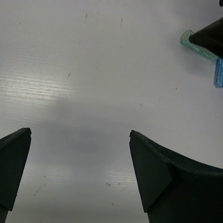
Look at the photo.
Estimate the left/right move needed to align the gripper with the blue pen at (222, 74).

Approximately 11 in right.

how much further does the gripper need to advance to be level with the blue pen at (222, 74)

About 8 in.

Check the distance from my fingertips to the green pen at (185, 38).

My estimate: 12 in.

